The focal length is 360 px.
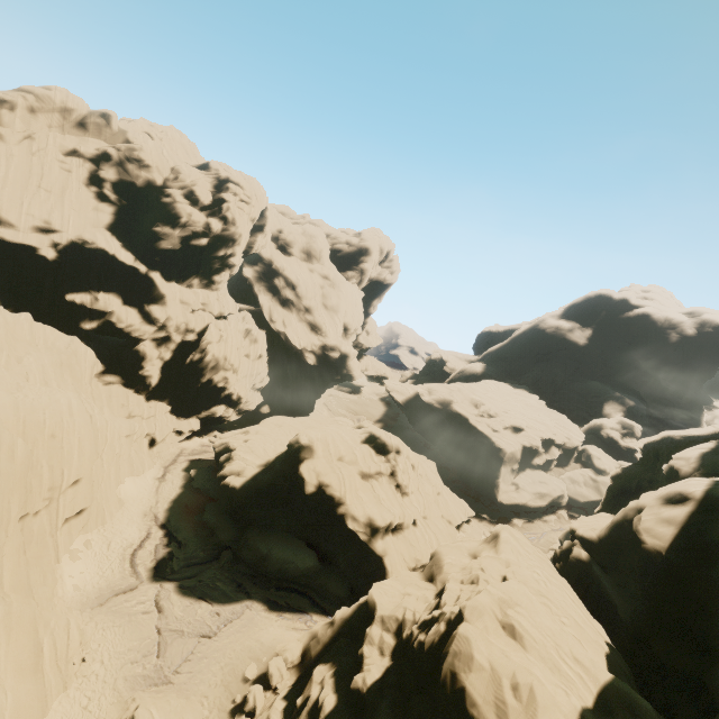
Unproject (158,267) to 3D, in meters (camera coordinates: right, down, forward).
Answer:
(-25.59, -11.68, 45.88)

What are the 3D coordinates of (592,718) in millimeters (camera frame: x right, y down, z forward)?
(8394, 12925, 12945)

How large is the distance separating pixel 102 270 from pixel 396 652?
48.4m

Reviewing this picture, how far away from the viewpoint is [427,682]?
591 inches

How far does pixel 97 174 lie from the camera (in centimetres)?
4547

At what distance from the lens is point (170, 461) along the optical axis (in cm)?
4303

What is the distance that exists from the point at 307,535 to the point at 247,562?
5.49m

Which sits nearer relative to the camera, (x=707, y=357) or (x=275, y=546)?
(x=275, y=546)

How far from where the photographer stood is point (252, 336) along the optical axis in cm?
5756

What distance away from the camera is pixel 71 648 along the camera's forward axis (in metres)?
20.1

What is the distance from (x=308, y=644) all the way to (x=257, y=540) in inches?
402

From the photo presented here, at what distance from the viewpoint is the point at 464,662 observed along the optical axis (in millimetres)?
14352

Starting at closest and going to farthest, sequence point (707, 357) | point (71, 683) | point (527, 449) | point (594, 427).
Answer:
1. point (71, 683)
2. point (527, 449)
3. point (594, 427)
4. point (707, 357)

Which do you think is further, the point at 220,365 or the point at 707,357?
the point at 707,357

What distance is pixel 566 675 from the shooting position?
46.4 ft

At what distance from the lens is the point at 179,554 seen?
96.7 feet

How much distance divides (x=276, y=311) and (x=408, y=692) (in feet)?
197

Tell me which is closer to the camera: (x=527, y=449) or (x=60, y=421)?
(x=60, y=421)

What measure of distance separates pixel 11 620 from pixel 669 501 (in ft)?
127

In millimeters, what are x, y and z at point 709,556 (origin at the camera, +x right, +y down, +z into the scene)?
(18769, 10575, 19281)

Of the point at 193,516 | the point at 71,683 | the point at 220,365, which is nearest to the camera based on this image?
the point at 71,683

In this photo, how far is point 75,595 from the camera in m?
23.4

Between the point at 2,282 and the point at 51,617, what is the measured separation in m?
35.8
